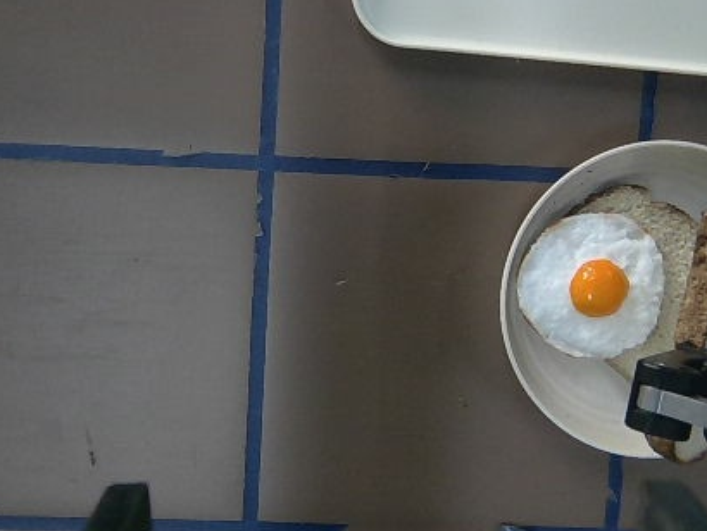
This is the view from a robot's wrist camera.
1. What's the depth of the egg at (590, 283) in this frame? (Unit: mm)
484 millimetres
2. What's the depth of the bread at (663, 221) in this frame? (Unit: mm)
499 millimetres
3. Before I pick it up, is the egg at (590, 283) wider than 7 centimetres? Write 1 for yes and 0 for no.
1
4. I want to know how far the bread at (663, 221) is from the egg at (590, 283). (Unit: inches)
2.5 inches
